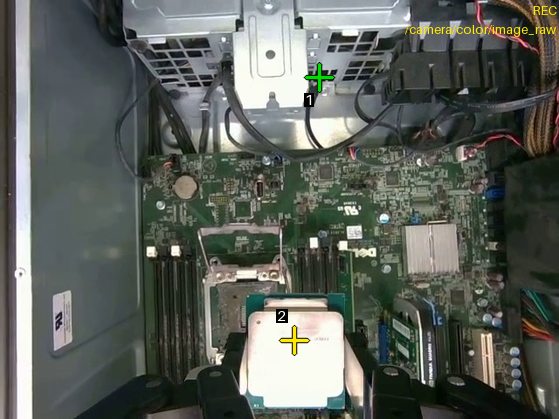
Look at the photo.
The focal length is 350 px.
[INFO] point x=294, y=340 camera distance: 14.6 cm.
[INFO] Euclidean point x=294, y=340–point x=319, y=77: 23.6 cm.
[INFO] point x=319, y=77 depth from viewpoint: 30.4 cm.
